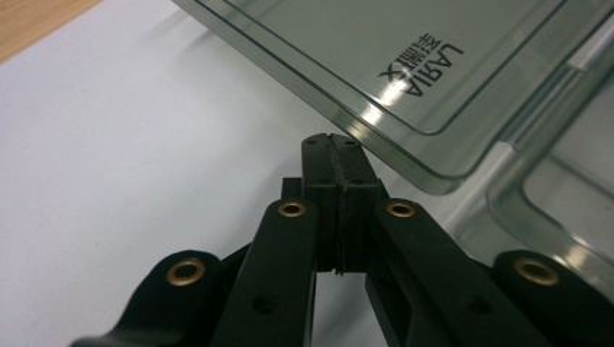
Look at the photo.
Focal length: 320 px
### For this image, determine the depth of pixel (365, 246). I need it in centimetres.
8.6 cm

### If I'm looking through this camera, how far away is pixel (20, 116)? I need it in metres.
0.134 m

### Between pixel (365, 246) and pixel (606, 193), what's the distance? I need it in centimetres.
8.3 cm

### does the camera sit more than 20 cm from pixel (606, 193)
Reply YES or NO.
NO

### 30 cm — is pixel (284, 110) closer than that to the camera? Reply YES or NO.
YES

